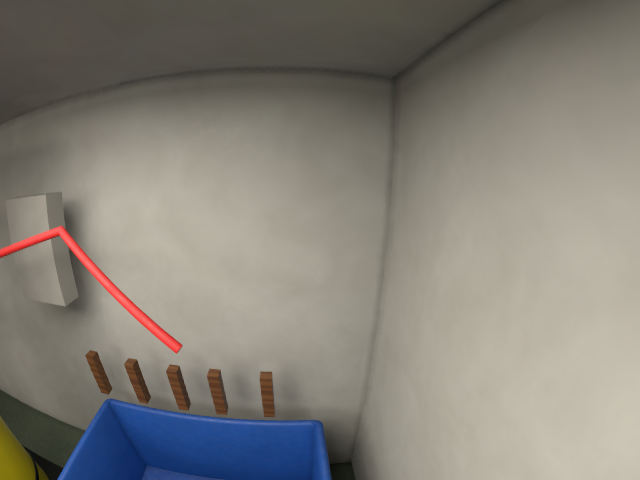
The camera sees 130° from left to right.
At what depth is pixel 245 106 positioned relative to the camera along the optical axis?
3.733 ft

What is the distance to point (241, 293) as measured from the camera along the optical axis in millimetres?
1353

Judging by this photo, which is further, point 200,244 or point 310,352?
point 310,352

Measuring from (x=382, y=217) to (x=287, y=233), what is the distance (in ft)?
1.509

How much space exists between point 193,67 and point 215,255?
0.891 m

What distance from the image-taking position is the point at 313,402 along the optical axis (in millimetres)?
1584

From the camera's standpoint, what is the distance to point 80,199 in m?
1.134

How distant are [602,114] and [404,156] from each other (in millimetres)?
895

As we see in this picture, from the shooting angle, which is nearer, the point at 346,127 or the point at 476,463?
the point at 476,463

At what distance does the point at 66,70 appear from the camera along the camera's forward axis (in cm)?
66.3

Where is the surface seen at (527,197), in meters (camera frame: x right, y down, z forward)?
(0.428, -0.088, 0.465)

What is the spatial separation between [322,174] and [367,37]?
25.08 inches

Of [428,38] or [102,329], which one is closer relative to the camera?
[428,38]

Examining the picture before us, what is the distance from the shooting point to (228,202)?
123.8 cm

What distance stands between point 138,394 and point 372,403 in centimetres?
138.5

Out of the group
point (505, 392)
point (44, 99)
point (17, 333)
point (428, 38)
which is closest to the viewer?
point (505, 392)

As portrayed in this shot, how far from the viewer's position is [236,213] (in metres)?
1.255

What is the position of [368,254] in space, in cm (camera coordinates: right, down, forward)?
(23.9, 7.1, 136.8)

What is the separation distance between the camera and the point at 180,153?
115.6cm

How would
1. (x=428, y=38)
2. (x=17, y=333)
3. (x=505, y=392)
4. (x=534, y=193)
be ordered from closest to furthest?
(x=534, y=193) < (x=505, y=392) < (x=428, y=38) < (x=17, y=333)

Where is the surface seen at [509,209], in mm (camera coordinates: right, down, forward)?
(421, -68, 525)

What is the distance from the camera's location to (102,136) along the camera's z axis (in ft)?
3.525

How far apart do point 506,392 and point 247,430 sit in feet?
4.783
